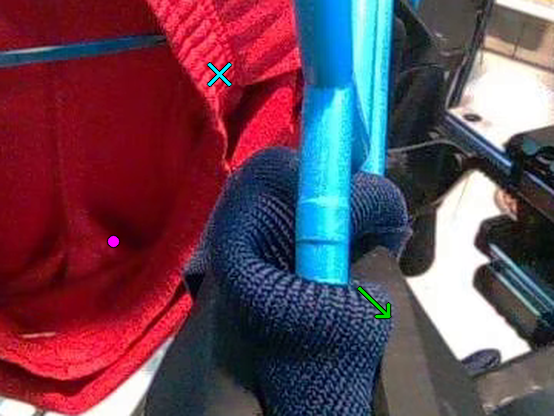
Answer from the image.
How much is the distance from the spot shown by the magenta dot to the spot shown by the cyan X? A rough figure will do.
~15 centimeters.
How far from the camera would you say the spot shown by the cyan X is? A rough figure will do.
~28 centimeters.
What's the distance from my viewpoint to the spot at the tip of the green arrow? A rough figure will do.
~7 centimeters.
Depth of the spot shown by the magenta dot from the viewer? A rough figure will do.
~39 centimeters.
